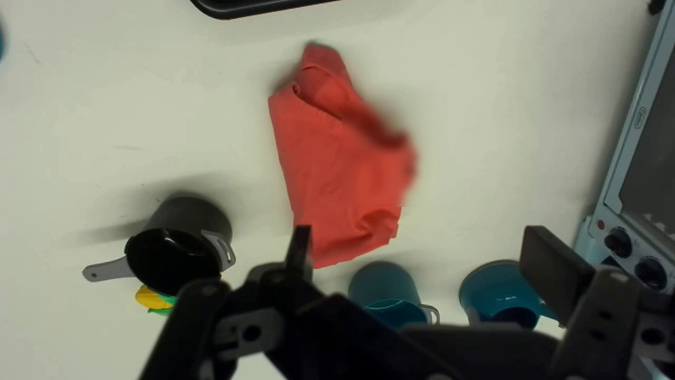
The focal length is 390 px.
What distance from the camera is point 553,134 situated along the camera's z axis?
50.2 cm

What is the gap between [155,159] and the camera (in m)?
0.49

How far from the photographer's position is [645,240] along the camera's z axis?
0.45 meters

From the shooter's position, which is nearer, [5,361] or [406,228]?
[406,228]

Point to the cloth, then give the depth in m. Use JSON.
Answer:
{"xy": [337, 174], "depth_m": 0.428}

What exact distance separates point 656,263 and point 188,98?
56.3cm

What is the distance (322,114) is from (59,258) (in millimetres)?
462

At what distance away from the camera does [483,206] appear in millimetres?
557

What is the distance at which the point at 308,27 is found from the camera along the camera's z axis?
420 mm

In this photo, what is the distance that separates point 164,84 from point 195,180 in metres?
0.13

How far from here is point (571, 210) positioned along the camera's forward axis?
568 mm

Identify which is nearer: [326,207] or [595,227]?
[326,207]

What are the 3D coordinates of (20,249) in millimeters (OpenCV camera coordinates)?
(-459, 84, 557)

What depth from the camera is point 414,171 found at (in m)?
0.52

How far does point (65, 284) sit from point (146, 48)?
15.90 inches

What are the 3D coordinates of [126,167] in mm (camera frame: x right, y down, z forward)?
(-273, -31, 497)

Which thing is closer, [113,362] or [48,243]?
[48,243]

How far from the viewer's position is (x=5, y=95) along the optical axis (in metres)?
0.44
